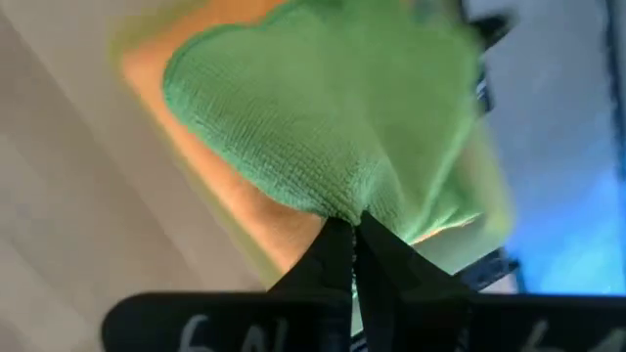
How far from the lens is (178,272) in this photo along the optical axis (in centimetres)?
27.0

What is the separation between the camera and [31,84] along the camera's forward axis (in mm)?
207

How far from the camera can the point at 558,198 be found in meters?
0.354

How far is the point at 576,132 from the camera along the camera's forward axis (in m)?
0.333

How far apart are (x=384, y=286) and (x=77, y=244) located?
271mm

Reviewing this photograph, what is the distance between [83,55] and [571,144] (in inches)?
17.84

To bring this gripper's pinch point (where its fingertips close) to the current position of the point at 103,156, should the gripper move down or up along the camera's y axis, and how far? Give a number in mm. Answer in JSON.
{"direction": "up", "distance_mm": 34}

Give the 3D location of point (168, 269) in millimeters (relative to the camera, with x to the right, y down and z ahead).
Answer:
(-122, 78, 268)

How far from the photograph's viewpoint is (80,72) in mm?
212

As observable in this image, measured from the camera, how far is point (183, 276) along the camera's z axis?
273 millimetres

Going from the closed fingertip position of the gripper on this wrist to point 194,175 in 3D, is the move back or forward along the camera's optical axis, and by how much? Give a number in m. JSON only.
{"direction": "forward", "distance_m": 0.141}

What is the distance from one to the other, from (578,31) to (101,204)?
1.483 feet

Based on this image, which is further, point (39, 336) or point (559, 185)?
point (559, 185)

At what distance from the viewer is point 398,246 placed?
0.253 feet

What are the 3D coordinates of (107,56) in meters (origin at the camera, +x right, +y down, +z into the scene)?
(-0.140, -0.083, 0.213)

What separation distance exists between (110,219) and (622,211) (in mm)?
551

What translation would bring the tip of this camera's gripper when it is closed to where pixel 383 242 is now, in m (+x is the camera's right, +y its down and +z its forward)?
(0.008, -0.002, -0.029)

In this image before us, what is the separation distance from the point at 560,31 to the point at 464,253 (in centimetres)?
22.9

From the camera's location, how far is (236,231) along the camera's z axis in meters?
0.272

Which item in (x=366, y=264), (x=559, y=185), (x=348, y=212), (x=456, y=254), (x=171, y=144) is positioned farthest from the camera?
(x=559, y=185)

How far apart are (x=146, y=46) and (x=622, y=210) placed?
1.746ft

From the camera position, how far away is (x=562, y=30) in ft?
0.971

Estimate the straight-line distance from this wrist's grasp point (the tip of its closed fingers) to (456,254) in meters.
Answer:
0.206

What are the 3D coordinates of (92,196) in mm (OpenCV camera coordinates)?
(-166, 14, 236)

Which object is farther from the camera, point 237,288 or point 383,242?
point 237,288

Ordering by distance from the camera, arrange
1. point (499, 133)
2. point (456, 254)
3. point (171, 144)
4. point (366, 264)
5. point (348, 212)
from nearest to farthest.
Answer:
point (366, 264)
point (348, 212)
point (171, 144)
point (456, 254)
point (499, 133)
